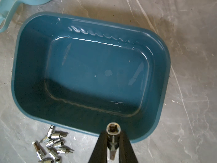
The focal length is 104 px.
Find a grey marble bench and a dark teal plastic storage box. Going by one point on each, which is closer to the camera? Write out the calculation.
Grey marble bench: pixel (200, 103), depth ≈ 21.4 cm
Dark teal plastic storage box: pixel (166, 73), depth ≈ 15.8 cm
Depths: 15.8 < 21.4
Closer to the camera: dark teal plastic storage box
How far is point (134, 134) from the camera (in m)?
0.172
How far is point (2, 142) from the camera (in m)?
0.262
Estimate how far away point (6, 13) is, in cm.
21.1
